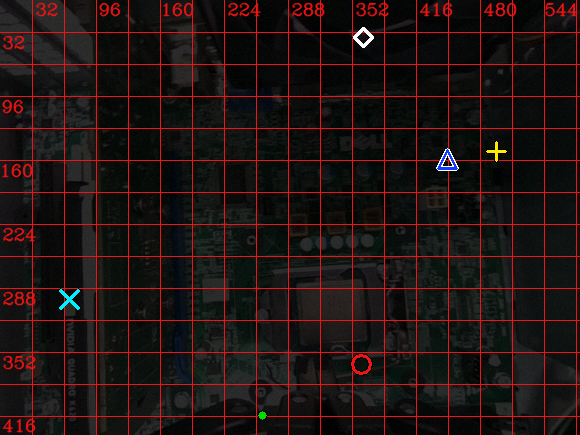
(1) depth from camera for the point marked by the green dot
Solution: 4.1 inches.
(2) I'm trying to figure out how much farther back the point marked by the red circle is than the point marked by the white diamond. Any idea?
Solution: 2.1 inches.
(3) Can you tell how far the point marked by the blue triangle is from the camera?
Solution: 7.2 inches.
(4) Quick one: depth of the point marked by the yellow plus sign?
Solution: 7.6 inches.
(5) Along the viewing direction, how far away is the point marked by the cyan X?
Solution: 4.4 inches.
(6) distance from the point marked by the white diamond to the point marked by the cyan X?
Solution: 5.1 inches.
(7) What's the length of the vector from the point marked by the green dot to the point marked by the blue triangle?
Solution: 5.8 inches.
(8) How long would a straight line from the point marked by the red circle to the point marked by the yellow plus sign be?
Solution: 5.3 inches.
